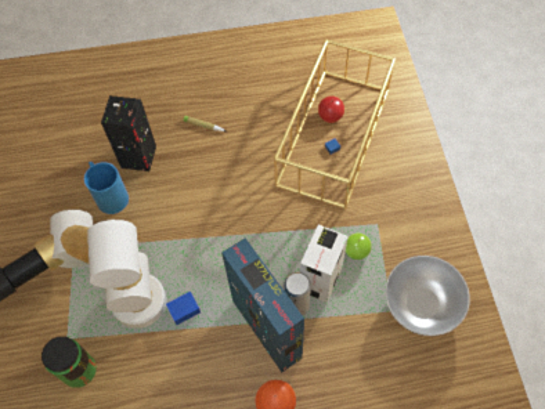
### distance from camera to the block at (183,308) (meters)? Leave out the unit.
1.42

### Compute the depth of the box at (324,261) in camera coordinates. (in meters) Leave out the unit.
1.31

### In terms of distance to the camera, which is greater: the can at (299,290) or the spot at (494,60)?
spot at (494,60)

